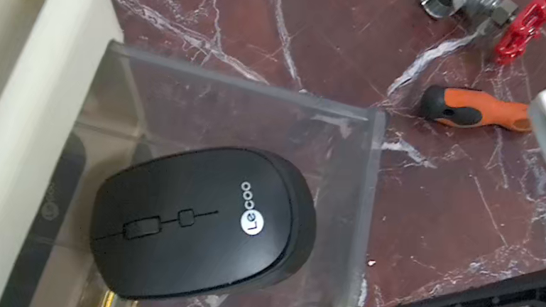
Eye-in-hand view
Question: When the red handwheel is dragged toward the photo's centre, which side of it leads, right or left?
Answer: left

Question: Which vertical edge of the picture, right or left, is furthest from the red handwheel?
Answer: left

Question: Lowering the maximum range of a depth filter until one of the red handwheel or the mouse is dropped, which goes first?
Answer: the red handwheel

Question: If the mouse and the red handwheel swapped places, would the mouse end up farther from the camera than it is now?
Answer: yes

